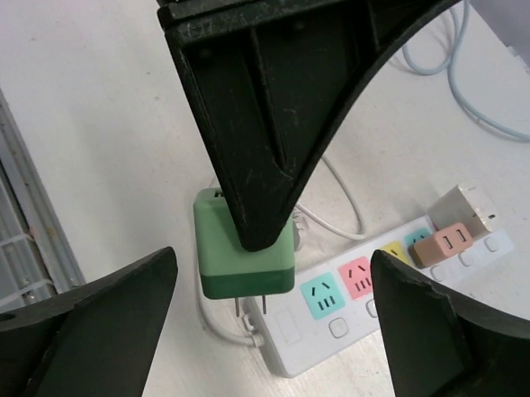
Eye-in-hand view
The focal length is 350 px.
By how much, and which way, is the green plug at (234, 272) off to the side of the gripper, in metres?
left 0.016 meters

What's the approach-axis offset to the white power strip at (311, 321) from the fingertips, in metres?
approx. 0.043 meters

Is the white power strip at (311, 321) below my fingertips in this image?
yes

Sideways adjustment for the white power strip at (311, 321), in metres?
right 0.027 meters

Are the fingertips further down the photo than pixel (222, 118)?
yes

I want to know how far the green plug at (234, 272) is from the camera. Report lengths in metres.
approx. 0.146 meters

